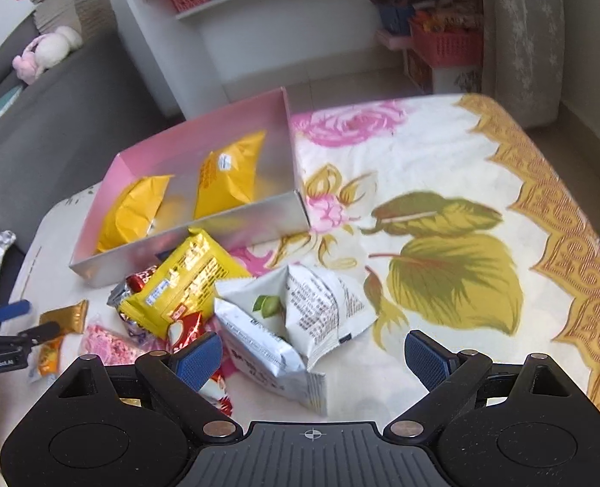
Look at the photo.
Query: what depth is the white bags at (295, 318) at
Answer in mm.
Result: Around 168 mm.
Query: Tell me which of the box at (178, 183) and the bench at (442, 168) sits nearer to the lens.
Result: The bench is nearer the lens.
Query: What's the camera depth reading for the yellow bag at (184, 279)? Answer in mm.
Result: That's 222 mm.
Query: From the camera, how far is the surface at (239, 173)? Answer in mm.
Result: About 282 mm from the camera.
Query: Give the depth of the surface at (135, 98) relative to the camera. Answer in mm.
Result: 917 mm.
